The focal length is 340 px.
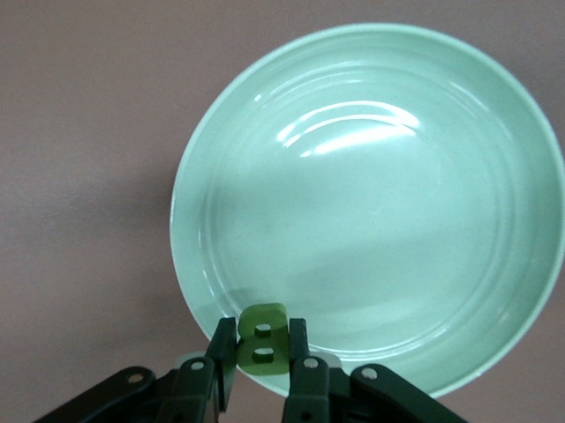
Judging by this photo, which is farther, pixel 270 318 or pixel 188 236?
pixel 188 236

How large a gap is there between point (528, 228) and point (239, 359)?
0.163 meters

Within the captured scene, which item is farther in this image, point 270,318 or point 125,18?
point 125,18

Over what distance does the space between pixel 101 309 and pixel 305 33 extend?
0.197 metres

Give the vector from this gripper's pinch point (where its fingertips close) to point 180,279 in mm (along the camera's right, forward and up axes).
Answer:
(-42, 10, 26)

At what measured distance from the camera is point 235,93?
16.6 centimetres

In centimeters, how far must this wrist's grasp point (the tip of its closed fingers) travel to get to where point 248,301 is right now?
3.5

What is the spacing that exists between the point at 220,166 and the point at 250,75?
0.159 ft

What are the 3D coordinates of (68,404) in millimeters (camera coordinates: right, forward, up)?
(-62, 97, -55)

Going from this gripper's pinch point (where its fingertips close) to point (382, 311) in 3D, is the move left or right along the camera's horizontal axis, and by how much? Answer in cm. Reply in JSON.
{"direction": "right", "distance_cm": 6.9}

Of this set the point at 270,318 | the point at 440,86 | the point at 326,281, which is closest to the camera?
the point at 270,318

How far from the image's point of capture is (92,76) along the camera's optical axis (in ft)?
0.594

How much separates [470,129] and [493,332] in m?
0.112

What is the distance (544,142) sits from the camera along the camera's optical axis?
0.164 meters

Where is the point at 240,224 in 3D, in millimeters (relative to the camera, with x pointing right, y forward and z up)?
(-25, 192, -6)

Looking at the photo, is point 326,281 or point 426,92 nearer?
point 426,92

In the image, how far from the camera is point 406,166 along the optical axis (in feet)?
0.616

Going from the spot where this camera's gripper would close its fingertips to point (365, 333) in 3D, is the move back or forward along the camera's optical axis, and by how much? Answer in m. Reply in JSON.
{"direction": "forward", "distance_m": 0.039}

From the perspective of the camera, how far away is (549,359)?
209 millimetres

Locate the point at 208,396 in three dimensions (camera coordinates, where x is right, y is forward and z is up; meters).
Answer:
(-0.022, 0.099, -0.054)

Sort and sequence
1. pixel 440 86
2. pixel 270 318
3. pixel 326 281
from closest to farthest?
pixel 270 318
pixel 440 86
pixel 326 281

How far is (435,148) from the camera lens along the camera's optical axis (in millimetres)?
186

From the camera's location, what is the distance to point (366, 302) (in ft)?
0.658

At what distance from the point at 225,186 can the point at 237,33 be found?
0.265 ft

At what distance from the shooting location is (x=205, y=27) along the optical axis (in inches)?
6.97

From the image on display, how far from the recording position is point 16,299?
0.664 feet

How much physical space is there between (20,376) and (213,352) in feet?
0.552
